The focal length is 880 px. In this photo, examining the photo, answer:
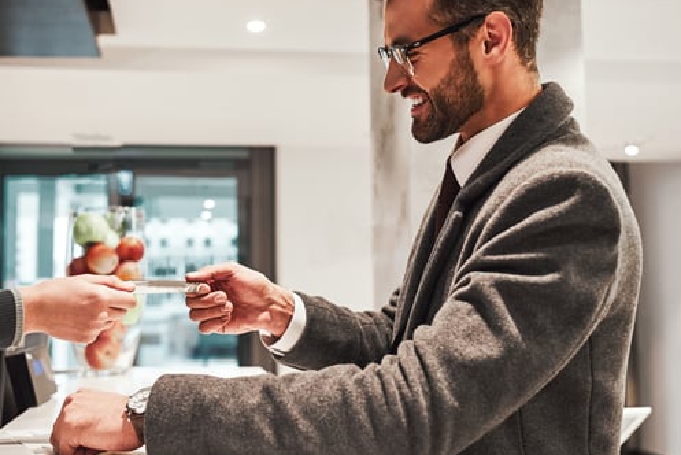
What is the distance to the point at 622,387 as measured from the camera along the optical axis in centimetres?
107

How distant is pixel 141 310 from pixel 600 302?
1.58m

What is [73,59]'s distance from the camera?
14.6 ft

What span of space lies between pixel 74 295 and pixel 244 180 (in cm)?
572

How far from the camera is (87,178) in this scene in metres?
6.77

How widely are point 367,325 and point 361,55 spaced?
11.5 feet

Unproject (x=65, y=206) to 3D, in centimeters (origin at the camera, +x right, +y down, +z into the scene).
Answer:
(-211, -16, 679)

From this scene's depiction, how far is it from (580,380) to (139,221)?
1.58 metres

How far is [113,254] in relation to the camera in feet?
7.20

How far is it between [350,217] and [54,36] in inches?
131

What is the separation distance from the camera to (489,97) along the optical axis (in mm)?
1249

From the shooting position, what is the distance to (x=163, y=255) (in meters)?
6.78

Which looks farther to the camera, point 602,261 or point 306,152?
point 306,152

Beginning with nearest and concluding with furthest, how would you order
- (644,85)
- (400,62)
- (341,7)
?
(400,62) < (341,7) < (644,85)

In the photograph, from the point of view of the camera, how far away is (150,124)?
5.88m

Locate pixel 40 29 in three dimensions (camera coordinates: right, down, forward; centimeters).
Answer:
(-123, -81, 359)

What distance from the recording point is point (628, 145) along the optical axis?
6.50 meters

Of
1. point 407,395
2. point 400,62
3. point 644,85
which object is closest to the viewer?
point 407,395

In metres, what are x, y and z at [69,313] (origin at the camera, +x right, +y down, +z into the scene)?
(-0.36, 0.11, 1.19)

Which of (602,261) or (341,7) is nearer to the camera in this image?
(602,261)

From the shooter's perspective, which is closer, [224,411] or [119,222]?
[224,411]

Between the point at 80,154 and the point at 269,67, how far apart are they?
2650mm

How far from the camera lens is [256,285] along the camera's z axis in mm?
1359
